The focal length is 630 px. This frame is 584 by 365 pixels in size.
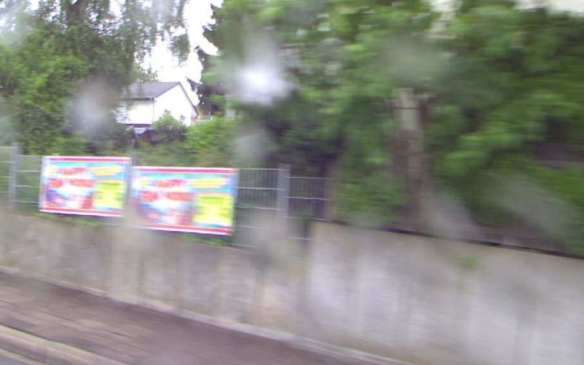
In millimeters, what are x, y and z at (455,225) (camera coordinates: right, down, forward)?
(1483, 385, 6094)

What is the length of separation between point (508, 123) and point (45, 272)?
18.4ft

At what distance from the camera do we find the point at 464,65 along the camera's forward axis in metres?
5.38

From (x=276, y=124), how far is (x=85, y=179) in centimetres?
271

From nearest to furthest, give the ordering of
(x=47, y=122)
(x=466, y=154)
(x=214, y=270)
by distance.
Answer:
(x=466, y=154), (x=214, y=270), (x=47, y=122)

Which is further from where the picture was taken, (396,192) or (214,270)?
(214,270)

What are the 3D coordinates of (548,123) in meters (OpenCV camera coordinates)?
(2.03, -0.46, 5.44)

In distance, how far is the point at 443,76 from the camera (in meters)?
6.45

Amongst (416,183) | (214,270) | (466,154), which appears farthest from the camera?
(214,270)

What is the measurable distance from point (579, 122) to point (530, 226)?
0.90 meters

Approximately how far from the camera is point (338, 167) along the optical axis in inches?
249

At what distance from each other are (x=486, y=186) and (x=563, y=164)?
631 mm

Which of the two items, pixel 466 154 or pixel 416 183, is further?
pixel 416 183

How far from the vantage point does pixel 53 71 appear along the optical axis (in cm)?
1519

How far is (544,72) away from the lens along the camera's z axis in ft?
18.3

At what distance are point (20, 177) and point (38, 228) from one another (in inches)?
51.4

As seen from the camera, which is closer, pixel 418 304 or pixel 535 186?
pixel 535 186

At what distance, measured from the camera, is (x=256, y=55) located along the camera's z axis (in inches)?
238

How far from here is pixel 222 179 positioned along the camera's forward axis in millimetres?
6898

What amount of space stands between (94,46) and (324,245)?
14.7m

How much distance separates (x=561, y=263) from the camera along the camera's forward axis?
5483mm

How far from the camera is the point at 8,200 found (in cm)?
832

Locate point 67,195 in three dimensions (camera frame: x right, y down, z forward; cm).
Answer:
(-287, 16, 776)
